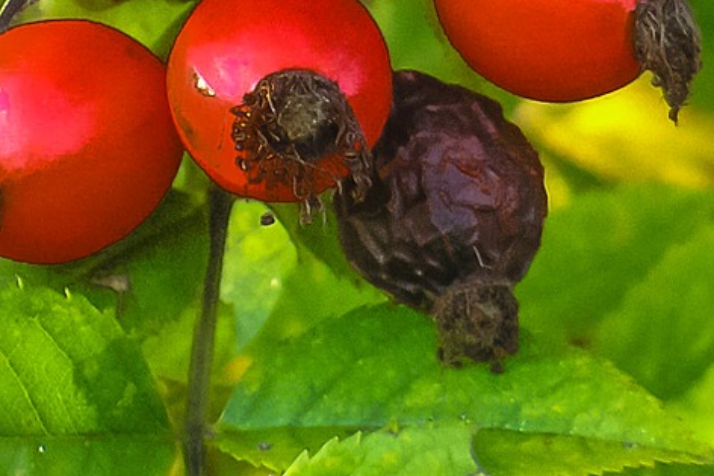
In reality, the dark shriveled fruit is 13 mm wide.
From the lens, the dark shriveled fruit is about 177 mm away.
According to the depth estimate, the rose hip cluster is 167 mm from the camera.
